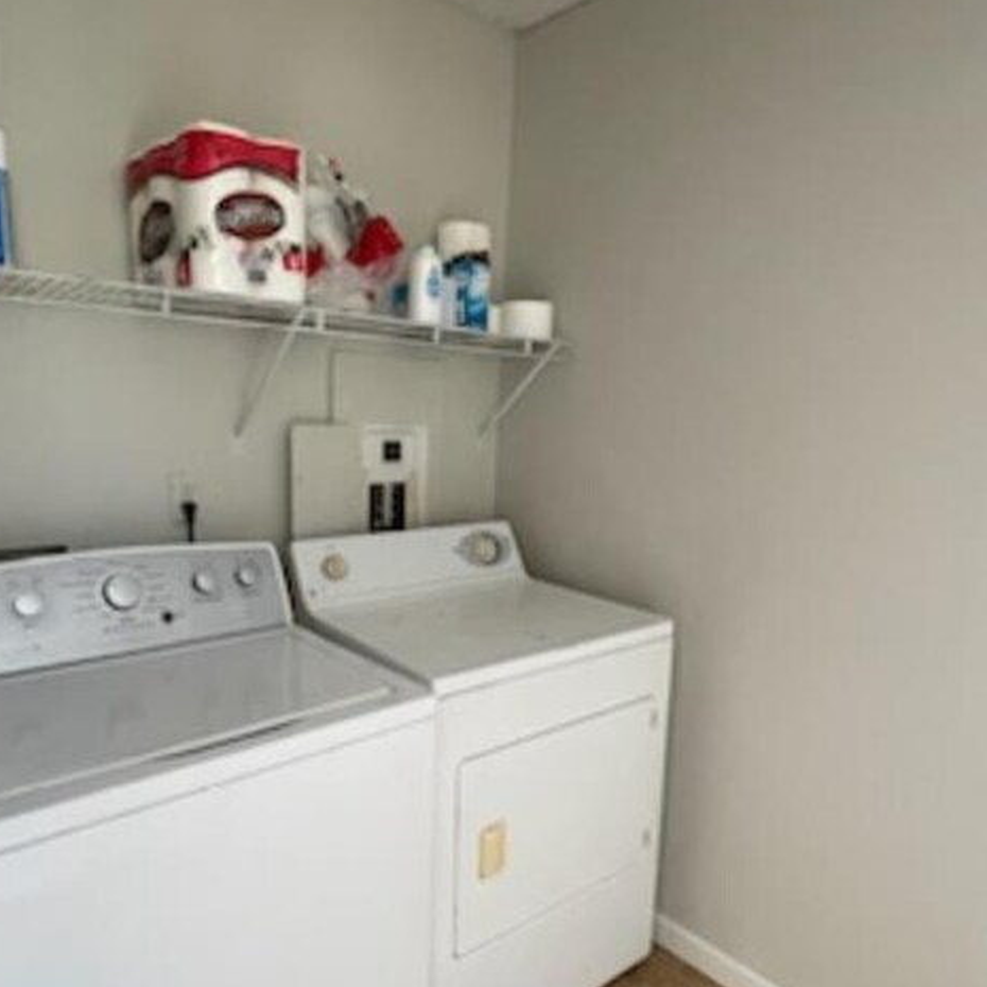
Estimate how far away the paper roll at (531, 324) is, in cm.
208.4
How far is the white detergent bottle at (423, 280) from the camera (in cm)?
185.1
